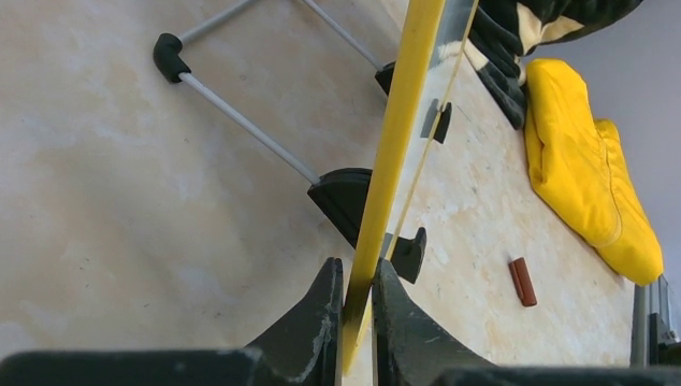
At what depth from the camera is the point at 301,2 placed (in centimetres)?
34.3

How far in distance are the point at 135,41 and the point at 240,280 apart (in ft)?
0.399

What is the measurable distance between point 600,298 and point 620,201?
6.09 inches

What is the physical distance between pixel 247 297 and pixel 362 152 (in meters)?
0.144

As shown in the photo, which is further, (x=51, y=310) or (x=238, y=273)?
(x=238, y=273)

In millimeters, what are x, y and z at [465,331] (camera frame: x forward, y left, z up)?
(299, -83, -91)

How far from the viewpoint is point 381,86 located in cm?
37.0

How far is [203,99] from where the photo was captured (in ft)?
0.768

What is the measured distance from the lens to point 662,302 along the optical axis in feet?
2.357

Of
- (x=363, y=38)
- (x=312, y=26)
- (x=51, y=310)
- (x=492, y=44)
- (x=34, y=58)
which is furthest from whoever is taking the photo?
(x=492, y=44)

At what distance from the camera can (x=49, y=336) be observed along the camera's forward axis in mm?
145

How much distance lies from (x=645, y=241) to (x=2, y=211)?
66.2 cm

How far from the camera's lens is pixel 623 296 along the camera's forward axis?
58.6 centimetres

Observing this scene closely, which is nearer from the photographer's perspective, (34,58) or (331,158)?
(34,58)

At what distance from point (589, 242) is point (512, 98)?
206 mm

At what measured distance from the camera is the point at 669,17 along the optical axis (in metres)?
0.702

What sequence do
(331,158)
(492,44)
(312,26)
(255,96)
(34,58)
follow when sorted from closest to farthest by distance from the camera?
1. (34,58)
2. (255,96)
3. (331,158)
4. (312,26)
5. (492,44)

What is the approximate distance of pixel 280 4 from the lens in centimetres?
32.2

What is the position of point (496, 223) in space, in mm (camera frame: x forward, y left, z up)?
(412, -141, -27)

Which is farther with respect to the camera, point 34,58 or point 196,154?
point 196,154

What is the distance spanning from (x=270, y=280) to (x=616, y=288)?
53.9 centimetres

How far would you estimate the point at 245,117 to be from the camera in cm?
24.1

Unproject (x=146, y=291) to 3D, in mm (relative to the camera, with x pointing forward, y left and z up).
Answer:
(171, 71, -36)
